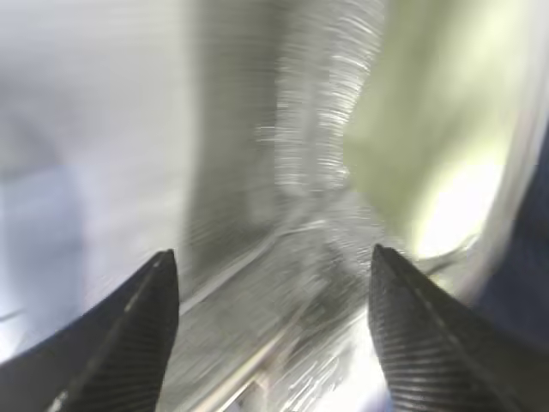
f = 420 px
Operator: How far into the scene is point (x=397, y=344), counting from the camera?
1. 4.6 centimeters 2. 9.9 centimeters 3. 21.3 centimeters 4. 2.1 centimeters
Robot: 2. 9.9 centimeters
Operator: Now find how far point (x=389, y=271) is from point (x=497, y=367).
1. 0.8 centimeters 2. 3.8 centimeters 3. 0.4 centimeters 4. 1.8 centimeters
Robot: 2. 3.8 centimeters
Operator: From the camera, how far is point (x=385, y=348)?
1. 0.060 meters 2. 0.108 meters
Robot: 2. 0.108 meters
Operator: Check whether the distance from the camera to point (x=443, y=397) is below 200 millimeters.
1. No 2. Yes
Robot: 2. Yes
